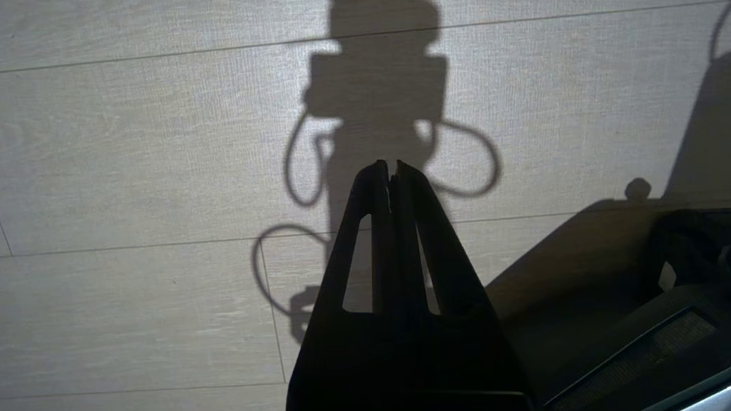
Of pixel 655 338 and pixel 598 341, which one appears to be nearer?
pixel 655 338

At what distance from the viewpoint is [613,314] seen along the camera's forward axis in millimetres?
465

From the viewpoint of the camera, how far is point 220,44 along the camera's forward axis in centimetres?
42.8

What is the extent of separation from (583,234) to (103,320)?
558 millimetres

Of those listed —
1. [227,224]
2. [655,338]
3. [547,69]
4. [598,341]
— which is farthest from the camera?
[227,224]

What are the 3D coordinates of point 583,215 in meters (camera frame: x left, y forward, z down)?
(-0.231, 0.494, 0.010)

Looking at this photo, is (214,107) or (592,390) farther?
(214,107)

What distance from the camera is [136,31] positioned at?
42.2cm

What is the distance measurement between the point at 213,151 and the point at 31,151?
194mm

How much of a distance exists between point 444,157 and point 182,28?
11.19 inches

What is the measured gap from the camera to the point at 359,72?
0.440 m

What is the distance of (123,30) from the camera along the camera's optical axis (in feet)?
1.384

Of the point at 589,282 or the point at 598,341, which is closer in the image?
the point at 598,341

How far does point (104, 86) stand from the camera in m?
0.440

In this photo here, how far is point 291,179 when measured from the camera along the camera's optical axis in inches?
18.70

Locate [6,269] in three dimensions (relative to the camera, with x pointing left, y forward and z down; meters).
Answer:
(0.414, 0.511, 0.074)

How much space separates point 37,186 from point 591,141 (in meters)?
0.581

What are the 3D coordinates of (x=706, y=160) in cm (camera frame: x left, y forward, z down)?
(-34.7, 47.4, -4.6)

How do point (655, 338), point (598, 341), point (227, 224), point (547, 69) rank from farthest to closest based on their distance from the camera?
point (227, 224) > point (547, 69) > point (598, 341) > point (655, 338)

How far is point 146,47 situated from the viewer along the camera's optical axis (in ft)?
1.403

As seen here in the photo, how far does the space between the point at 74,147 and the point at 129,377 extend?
0.970 ft

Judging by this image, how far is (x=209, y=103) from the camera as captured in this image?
0.447 meters

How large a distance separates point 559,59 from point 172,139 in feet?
1.274
